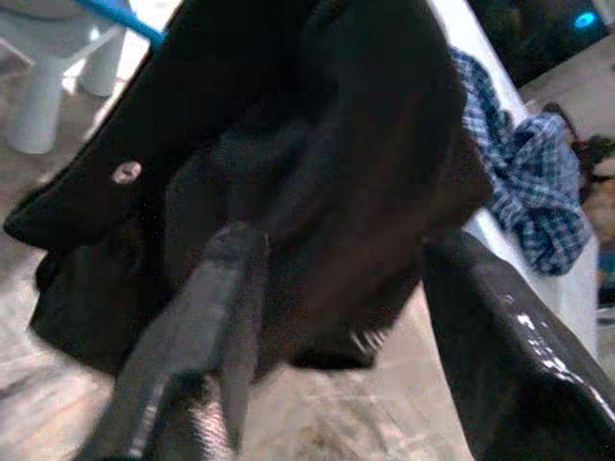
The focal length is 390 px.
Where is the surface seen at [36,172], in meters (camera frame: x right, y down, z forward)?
(-0.596, -0.118, 0.862)

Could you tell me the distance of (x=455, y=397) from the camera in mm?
80

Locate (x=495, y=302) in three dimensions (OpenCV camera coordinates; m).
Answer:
(0.031, 0.013, 0.064)

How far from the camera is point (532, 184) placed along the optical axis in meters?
0.498

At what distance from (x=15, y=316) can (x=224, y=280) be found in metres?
0.880

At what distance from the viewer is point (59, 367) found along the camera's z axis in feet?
2.487

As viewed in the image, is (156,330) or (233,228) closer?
(156,330)

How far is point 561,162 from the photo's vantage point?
1.700 ft

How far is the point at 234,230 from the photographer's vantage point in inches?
3.41

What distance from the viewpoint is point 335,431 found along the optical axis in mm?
1137

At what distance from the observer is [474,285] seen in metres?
0.070

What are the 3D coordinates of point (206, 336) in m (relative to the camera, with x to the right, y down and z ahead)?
(-0.015, 0.016, 0.058)

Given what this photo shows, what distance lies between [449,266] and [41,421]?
892mm

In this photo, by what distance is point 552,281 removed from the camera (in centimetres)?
61.8

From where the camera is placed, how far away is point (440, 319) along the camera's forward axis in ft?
0.280

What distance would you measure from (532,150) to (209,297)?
0.529 meters

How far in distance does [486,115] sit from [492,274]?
1.700 feet
